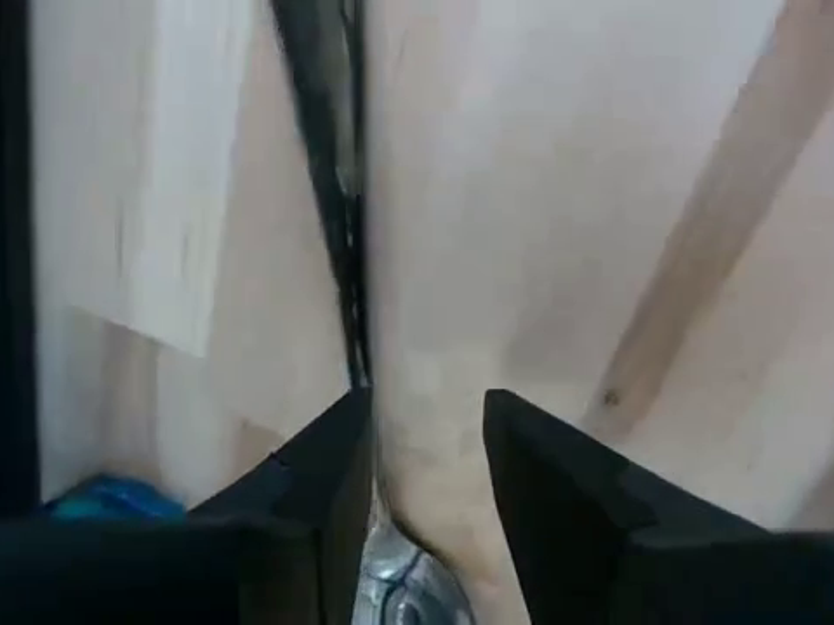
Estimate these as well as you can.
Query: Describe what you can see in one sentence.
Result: Two black gripper jaws are over a pale wooden surface with a long, thin, shiny object that is dark at one end and silvery at the other, and part of a blue object shows at the lower left.
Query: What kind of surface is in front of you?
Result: A light wooden surface
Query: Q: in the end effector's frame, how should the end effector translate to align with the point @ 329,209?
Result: Move 0.021 m left and 0.037 m up.
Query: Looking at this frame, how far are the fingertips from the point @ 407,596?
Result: Around 0.061 m, I'd say.
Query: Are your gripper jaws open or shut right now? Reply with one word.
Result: Open
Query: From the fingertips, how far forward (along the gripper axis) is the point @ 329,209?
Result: Looks like 0.019 m.
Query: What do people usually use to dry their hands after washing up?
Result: A towel
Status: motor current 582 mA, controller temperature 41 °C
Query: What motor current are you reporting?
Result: 582 mA
